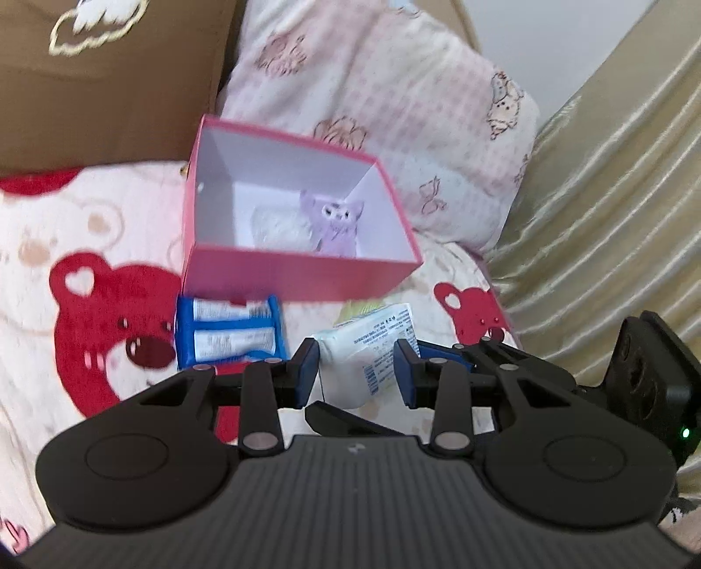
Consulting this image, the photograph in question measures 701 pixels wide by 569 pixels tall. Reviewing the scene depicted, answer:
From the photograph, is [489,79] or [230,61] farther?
[489,79]

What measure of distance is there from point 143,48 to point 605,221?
0.985 metres

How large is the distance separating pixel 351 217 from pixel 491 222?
32.4 centimetres

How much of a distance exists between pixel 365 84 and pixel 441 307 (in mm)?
365

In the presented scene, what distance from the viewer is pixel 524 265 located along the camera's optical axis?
0.871 meters

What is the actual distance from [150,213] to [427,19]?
474 millimetres

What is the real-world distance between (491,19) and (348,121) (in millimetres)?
457

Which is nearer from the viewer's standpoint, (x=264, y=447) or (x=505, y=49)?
(x=264, y=447)

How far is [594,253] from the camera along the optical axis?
64.3 cm

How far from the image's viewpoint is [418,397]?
100 millimetres

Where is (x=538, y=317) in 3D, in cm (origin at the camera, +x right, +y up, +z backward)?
(48.6, -10.5, -76.4)

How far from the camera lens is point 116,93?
0.278 meters

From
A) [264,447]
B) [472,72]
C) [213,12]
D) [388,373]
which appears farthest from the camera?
[472,72]

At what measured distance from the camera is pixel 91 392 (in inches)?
8.28

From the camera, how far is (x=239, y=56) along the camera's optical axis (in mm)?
368

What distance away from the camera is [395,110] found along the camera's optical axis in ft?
1.489

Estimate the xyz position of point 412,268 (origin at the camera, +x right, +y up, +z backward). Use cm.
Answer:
(7.1, 1.0, -39.3)

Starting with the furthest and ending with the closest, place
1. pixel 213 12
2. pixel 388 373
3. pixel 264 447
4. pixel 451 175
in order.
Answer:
pixel 451 175, pixel 213 12, pixel 388 373, pixel 264 447

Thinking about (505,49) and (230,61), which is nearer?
(230,61)

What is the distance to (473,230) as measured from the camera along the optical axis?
613 millimetres

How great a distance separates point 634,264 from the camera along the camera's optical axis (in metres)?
0.564

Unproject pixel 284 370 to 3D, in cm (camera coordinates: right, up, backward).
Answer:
(-2.3, -3.1, -10.4)

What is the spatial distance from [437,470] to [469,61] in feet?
1.873
